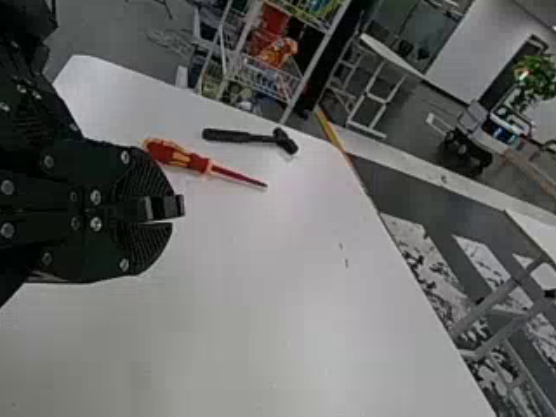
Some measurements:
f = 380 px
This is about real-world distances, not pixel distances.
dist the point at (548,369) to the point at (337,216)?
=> 208.6 centimeters
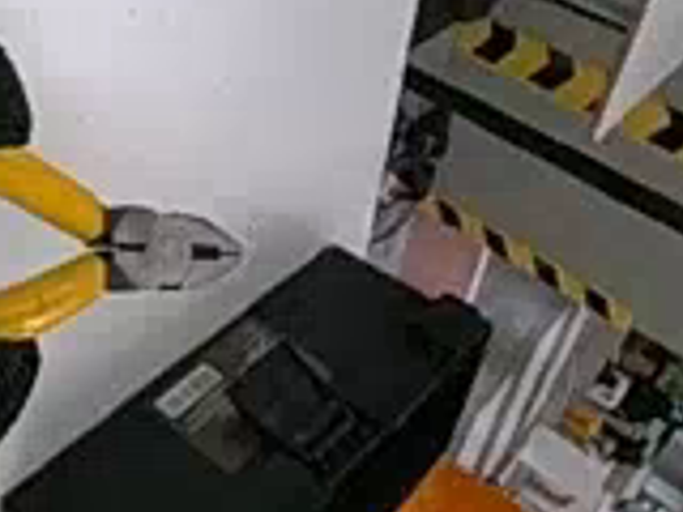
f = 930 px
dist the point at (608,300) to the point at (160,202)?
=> 248.0 centimeters
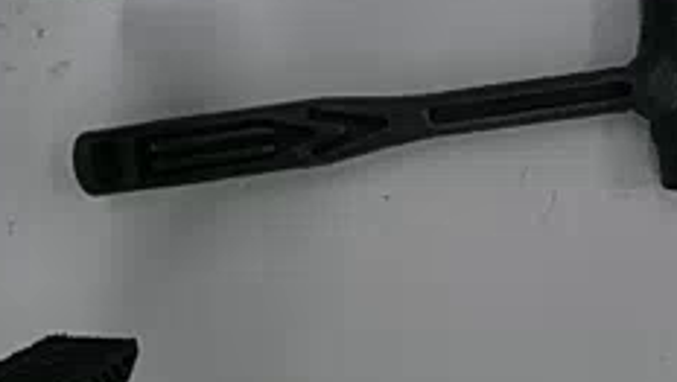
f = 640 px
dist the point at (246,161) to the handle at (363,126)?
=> 3.7 centimeters
